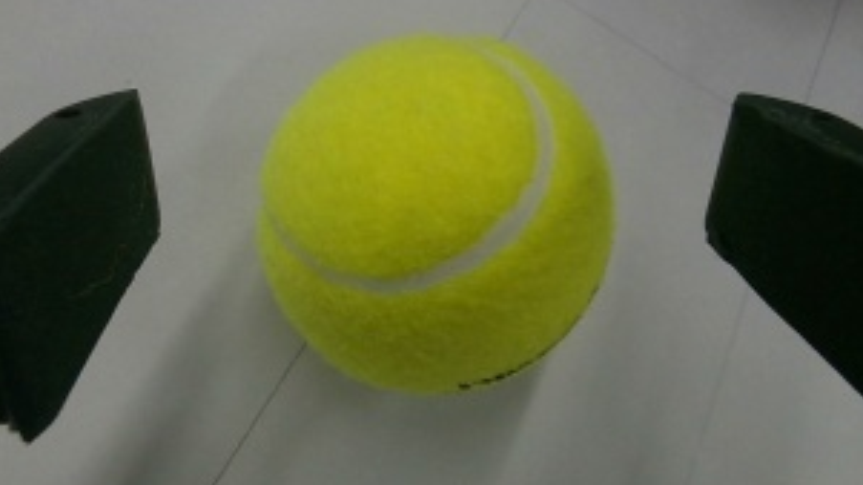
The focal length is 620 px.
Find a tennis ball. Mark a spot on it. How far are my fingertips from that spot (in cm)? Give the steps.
Where the fingertips would meet: at (420, 148), depth ≈ 10.8 cm
Tennis ball: at (437, 213), depth ≈ 8.9 cm
Ahead = object depth - fingertip depth = 8.9 - 10.8 = -1.9 cm
Right of the fingertips ≈ 0.2 cm
Down from the fingertips ≈ 1.0 cm
Distance = sqrt(ahead^2 + right^2 + down^2) = sqrt((-1.9)^2 + 0.2^2 + 1.0^2) = 2.2 cm
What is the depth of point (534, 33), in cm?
18.6
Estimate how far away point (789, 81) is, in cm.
20.1
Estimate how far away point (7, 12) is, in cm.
15.2
